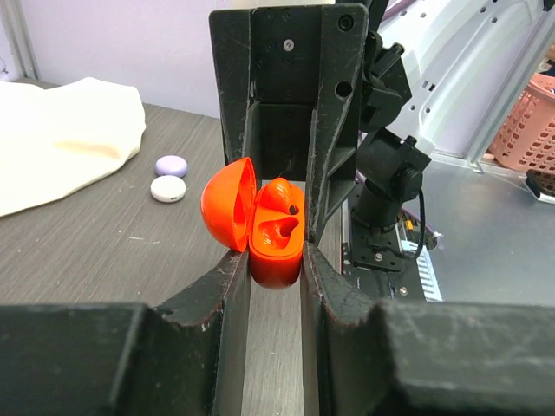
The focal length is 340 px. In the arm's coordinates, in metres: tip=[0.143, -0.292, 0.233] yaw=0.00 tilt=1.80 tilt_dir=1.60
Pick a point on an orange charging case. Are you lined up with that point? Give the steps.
Orange charging case: pixel (276, 247)
Going straight down, the gripper lands at: (272, 247)
Gap right in the image ≈ 0.000 m
Gap up in the image ≈ -0.018 m
Image right, in the arm's axes = (cos(yaw), sin(yaw)) = (cos(0.00), sin(0.00)) = (1.000, 0.000)
Image up, in the arm's axes = (-sin(yaw), cos(yaw)) = (0.000, 1.000)
Move = gap right × image right + gap up × image up = 0.000 × (1.000, 0.000) + (-0.018) × (0.000, 1.000) = (0.000, -0.018) m
New position = tip + move = (0.143, -0.292) + (0.000, -0.018) = (0.143, -0.310) m
Distance to move = √(0.000² + (-0.018)²) = 0.018 m
Lined up (within 0.02 m)? 0.018 < 0.02, so yes
